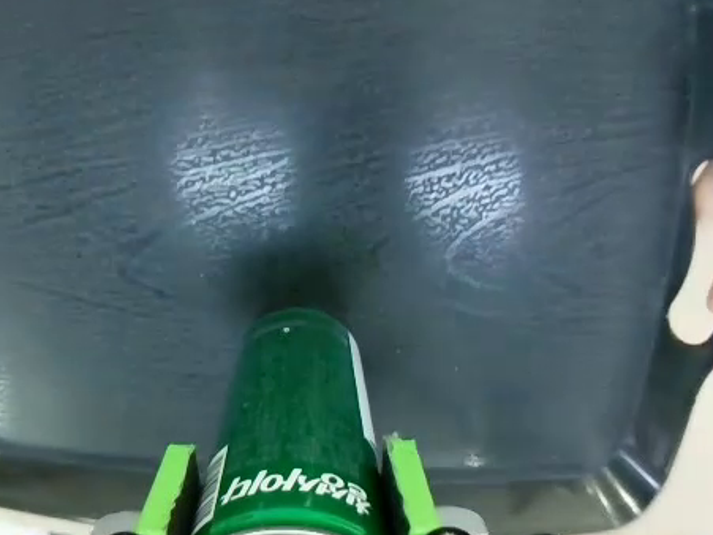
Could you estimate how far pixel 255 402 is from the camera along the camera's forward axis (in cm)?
15.0

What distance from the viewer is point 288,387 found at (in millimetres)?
156

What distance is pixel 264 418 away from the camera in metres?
0.138

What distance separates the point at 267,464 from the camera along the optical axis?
0.380 ft

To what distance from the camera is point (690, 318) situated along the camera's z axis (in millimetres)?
462

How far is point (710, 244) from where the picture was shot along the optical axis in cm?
44.1

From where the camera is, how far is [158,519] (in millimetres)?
99

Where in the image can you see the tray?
[304, 136]

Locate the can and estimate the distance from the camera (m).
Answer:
[298,436], 0.128 m
